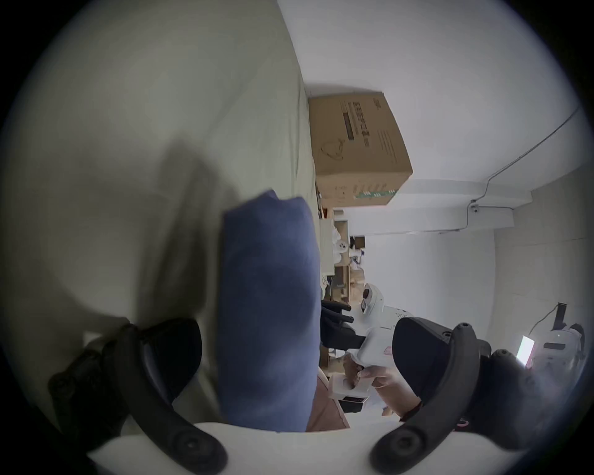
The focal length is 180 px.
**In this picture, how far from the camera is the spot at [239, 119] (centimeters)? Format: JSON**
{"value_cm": 11.6}

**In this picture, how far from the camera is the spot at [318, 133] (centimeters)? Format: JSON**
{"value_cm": 81.5}

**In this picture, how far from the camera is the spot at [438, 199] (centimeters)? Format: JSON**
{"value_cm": 224.8}

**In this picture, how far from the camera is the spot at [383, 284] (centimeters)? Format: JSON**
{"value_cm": 278.4}

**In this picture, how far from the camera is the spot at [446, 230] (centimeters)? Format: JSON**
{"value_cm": 257.3}

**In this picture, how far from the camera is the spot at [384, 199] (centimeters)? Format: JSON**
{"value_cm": 107.5}

